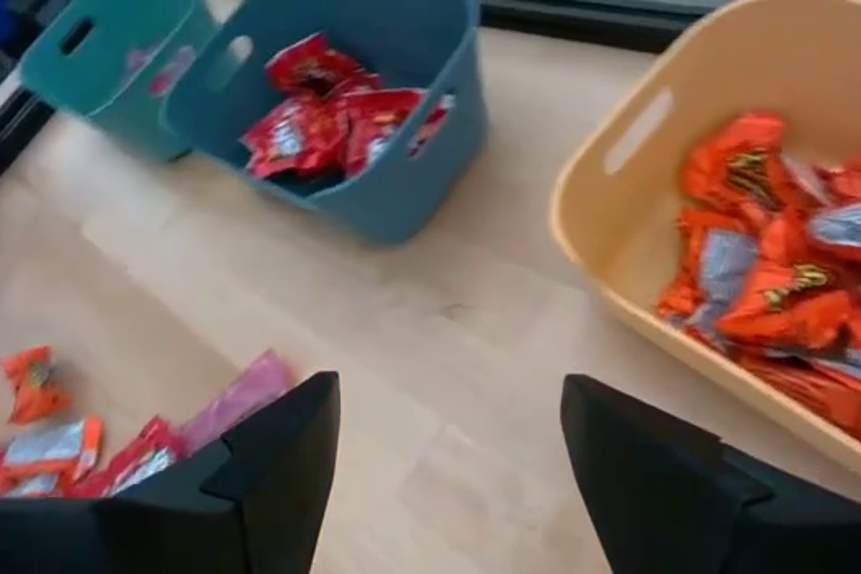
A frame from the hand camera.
How far should the hand move laterally to line up with the yellow bin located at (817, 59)?
Options: right: 6.3 in | left: 6.3 in
right: 6.3 in
To point directly at the yellow bin, which way does the arm need to shift in the wrist camera view, upward or downward?
Options: down | up
up
depth of the yellow bin
Options: 2.4 in | 4.5 in | 16.2 in | 8.5 in
8.5 in
